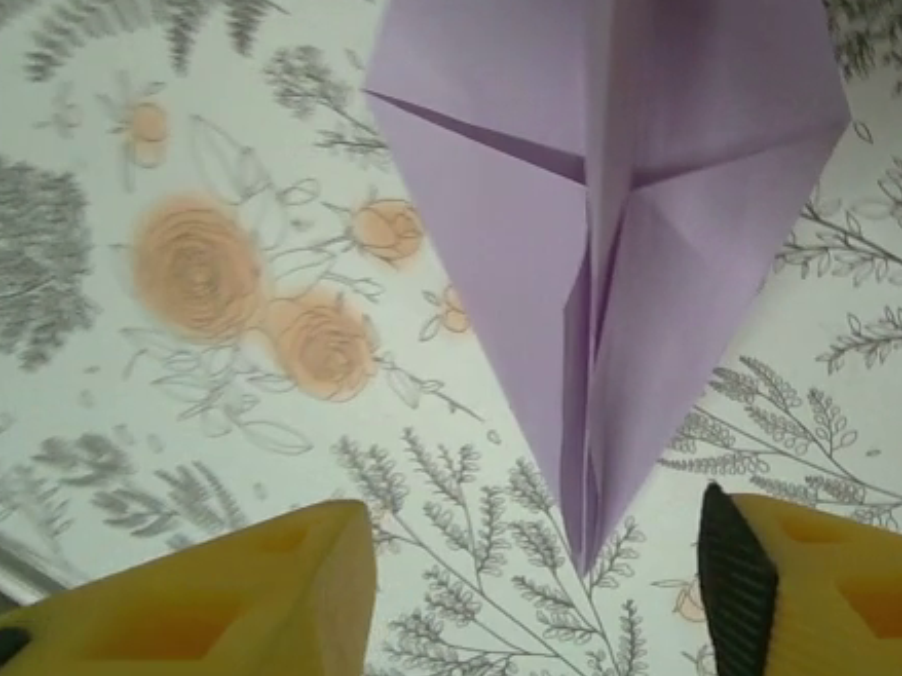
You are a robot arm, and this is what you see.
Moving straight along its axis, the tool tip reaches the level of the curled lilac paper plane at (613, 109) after 4 inches.
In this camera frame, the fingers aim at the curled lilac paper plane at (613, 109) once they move up.
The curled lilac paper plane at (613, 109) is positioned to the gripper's right.
